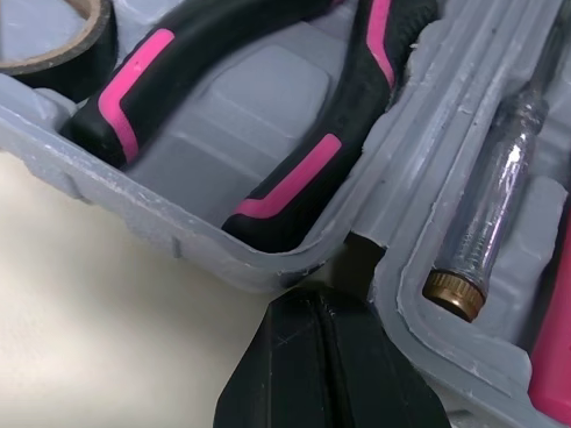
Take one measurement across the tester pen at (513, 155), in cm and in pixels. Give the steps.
True span ≈ 1.2 cm
Opposite edges: (483, 145), (530, 161)
Apparent span = √((530 − 483)² + (161 − 145)²) = 50 px
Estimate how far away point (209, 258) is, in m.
0.085
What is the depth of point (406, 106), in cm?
10.0
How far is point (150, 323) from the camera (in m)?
0.100
